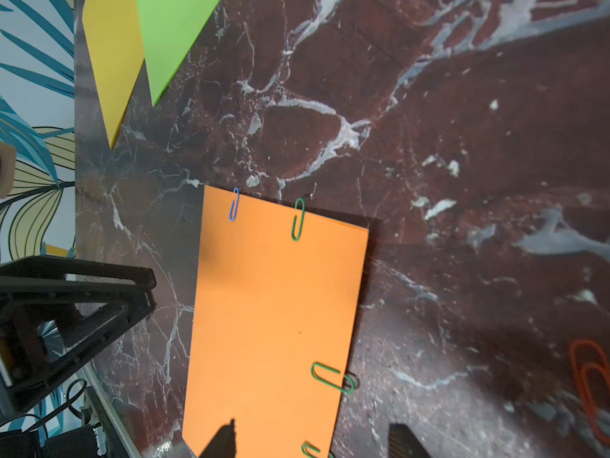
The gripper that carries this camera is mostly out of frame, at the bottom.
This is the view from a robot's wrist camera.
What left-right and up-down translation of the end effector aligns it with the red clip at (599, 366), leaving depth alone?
right 83 millimetres, then up 25 millimetres
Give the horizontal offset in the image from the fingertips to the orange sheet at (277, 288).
left 21 millimetres
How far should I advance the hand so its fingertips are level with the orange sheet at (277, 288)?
~95 millimetres
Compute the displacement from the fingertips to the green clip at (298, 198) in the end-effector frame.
left 8 millimetres, then up 44 millimetres, then forward 104 millimetres
